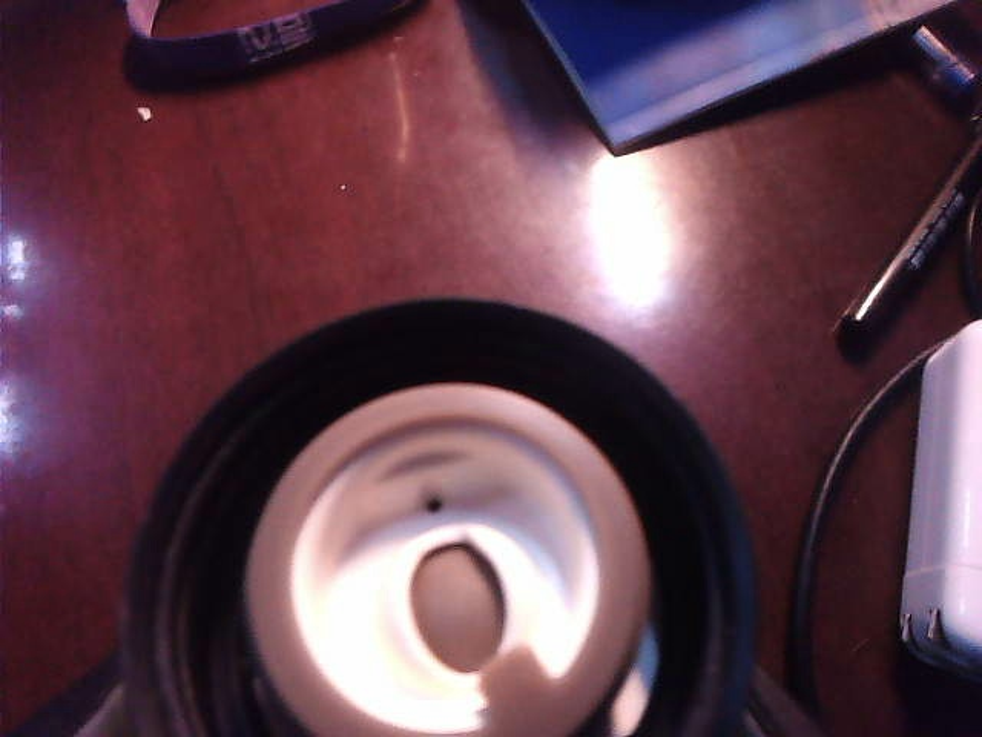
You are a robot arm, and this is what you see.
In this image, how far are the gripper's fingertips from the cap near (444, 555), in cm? 2.7 centimeters
